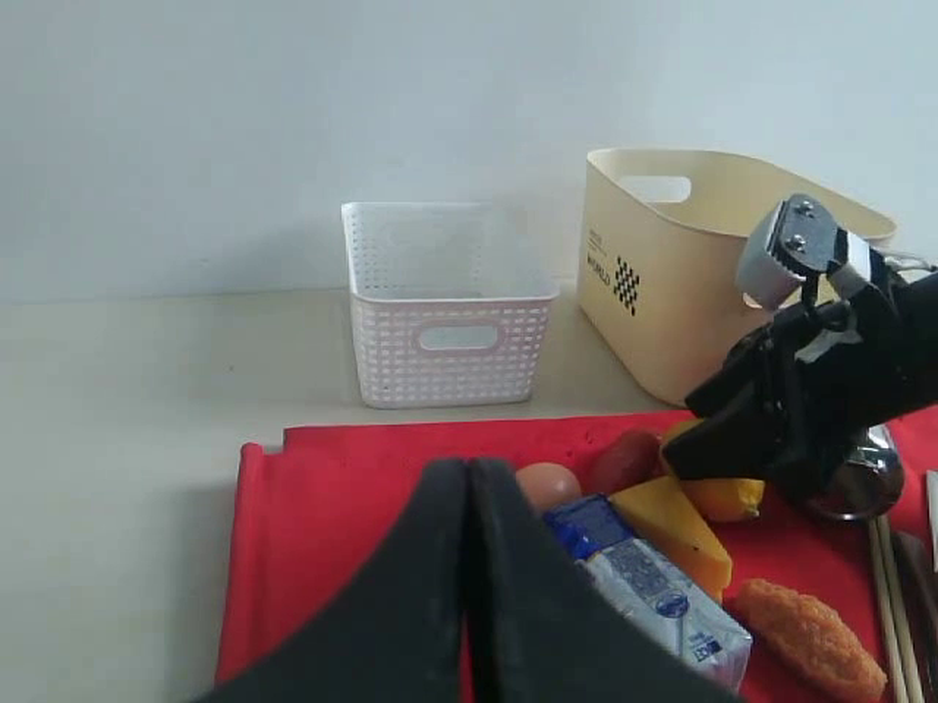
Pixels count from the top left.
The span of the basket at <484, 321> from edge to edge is 136 millimetres.
